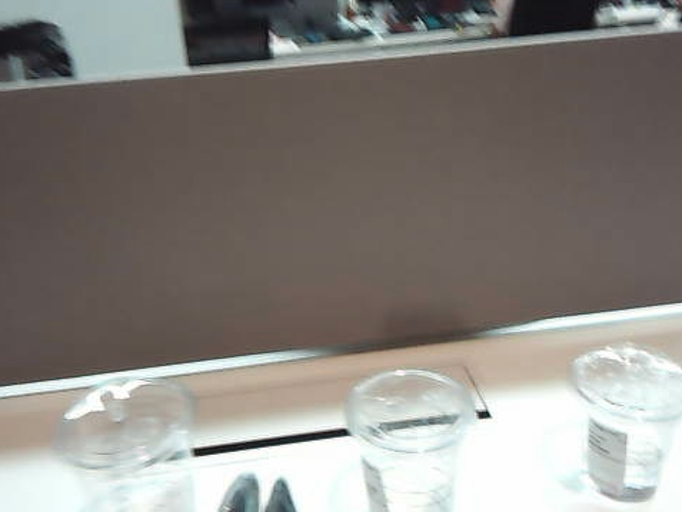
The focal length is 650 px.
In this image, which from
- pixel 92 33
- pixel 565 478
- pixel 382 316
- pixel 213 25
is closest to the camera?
pixel 565 478

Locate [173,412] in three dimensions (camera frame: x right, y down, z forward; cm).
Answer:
(-12.0, 11.2, 46.7)

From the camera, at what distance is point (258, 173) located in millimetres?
653

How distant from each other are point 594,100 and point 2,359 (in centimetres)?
68.8

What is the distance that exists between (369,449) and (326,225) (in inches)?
11.15

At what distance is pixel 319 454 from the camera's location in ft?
2.060

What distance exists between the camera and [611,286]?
2.524ft

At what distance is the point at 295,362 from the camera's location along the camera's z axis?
30.39 inches

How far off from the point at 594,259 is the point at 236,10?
2.470m

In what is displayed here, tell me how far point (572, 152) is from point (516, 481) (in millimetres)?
336

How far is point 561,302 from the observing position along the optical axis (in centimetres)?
77.2

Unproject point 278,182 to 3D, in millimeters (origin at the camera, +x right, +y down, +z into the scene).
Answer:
(-64, -75, 660)

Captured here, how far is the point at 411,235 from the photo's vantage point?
70.6 cm

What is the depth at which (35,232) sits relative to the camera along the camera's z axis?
2.139 ft

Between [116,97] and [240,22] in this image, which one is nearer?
[116,97]

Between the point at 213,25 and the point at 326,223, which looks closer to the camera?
the point at 326,223

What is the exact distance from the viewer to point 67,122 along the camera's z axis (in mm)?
609

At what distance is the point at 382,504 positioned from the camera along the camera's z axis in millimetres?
495

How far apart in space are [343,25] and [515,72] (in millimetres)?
3374

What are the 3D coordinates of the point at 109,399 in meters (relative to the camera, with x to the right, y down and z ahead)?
(-0.171, 0.106, 0.478)

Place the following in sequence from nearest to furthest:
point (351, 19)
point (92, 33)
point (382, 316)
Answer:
point (382, 316) → point (92, 33) → point (351, 19)

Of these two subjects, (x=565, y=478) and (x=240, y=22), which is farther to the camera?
(x=240, y=22)

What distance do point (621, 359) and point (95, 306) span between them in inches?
20.48
